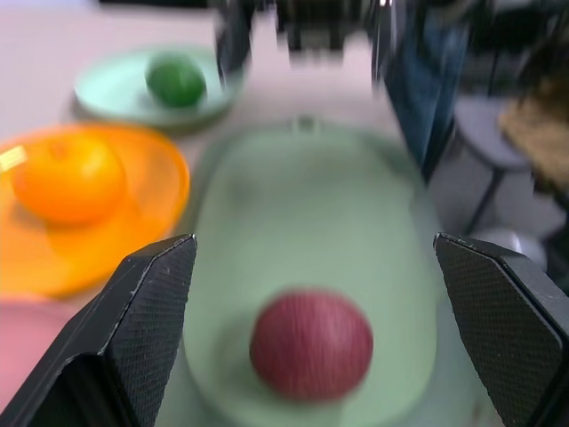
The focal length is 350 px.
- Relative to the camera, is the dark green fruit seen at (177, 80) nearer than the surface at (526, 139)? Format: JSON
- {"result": true}
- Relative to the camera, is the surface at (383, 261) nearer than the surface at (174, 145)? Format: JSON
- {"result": true}
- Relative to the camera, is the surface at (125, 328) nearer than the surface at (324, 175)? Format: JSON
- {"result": true}
